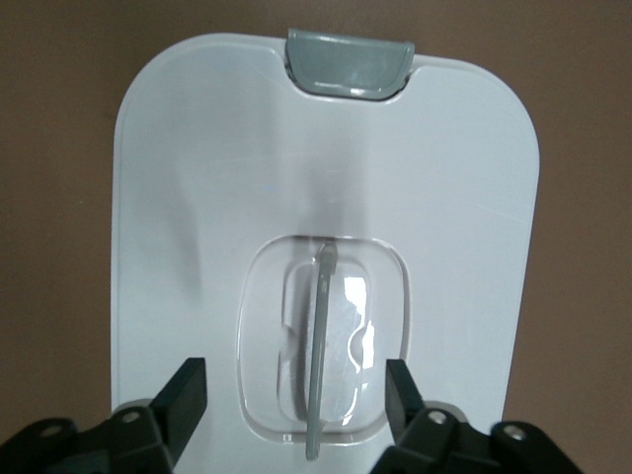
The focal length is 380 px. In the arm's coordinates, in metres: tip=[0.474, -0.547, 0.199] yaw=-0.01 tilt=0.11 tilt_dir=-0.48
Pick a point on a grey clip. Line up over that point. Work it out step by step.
Grey clip: at (328, 64)
Going straight down, the gripper lands at: (291, 337)
Offset right in the picture ≈ 0.021 m
Offset up in the picture ≈ 0.144 m
Picture right, in the arm's axes = (cos(yaw), sin(yaw)) = (cos(-0.01), sin(-0.01)) = (1.000, -0.010)
Picture up, in the arm's axes = (-sin(yaw), cos(yaw)) = (0.010, 1.000)
Move = offset right × picture right + offset up × picture up = 0.021 × (1.000, -0.010) + 0.144 × (0.010, 1.000) = (0.022, 0.144) m
Target = tip + move = (0.474, -0.547) + (0.022, 0.144) = (0.496, -0.403) m
Distance to move = √(0.022² + 0.144²) = 0.146 m
Lined up before the move (within 0.02 m)? 0.146 ≥ 0.02, so no
